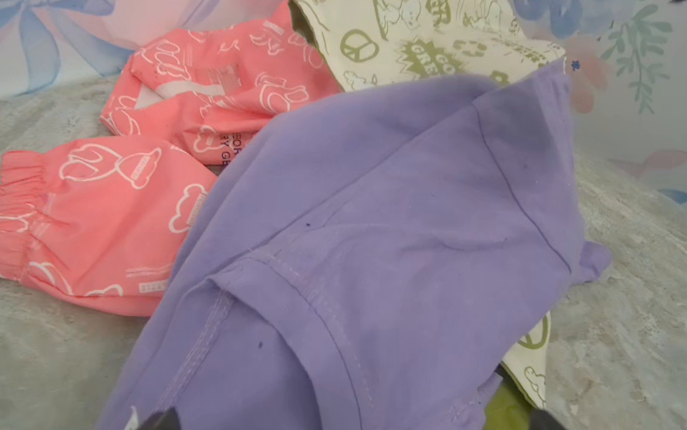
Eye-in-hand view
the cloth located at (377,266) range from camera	20.2 centimetres
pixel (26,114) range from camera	37.2 centimetres
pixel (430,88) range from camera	23.5 centimetres
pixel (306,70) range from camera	34.6 centimetres
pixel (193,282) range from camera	20.3 centimetres
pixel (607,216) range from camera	42.9 centimetres
